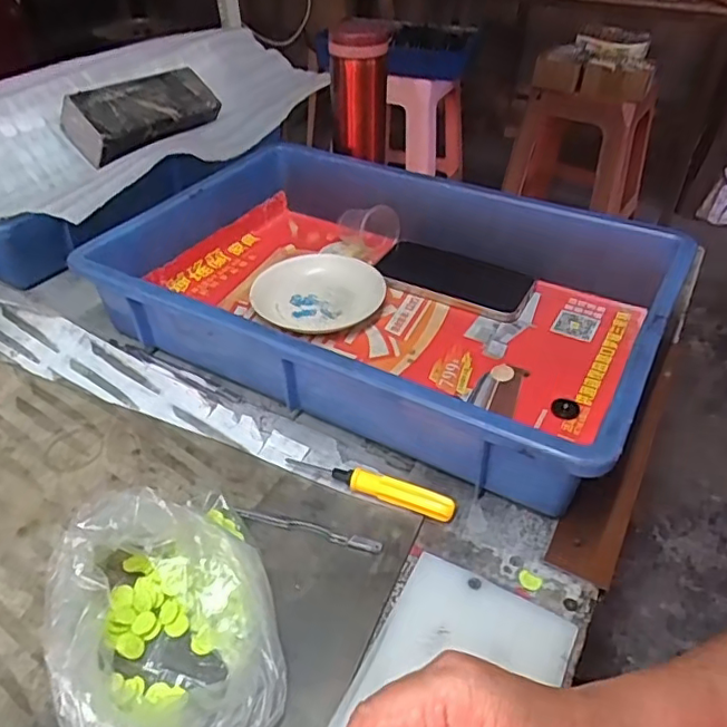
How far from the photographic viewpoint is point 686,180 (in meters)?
1.781

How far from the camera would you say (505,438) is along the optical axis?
13.79 inches

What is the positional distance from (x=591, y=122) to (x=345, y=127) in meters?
1.039

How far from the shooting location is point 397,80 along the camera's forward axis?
1463 mm

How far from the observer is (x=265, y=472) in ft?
1.386

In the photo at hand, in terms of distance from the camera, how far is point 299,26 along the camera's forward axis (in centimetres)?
185.7

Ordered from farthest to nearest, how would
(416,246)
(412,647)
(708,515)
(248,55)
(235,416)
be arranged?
1. (708,515)
2. (248,55)
3. (416,246)
4. (235,416)
5. (412,647)

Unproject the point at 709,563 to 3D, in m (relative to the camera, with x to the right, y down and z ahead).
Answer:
(0.580, 0.335, 1.047)

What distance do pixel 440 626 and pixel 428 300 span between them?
1.007 feet

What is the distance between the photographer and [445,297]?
1.838ft

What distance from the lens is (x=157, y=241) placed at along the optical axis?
564 millimetres

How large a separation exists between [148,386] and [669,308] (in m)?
0.387

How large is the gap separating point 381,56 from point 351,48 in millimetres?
33

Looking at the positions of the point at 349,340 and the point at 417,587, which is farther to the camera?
the point at 349,340

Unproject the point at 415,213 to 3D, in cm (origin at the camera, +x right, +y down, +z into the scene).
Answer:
(5.2, -14.9, 62.3)

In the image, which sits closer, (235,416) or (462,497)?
(462,497)

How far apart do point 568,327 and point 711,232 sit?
56.94 inches

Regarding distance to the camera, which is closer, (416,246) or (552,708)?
(552,708)

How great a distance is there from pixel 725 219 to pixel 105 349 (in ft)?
5.639

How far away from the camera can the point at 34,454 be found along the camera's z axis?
1.435 ft

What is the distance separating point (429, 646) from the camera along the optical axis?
0.327 meters

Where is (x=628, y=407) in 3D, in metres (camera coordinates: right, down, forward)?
(0.151, 0.025, 0.357)

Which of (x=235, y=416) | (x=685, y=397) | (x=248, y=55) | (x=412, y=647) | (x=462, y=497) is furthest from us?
(x=685, y=397)
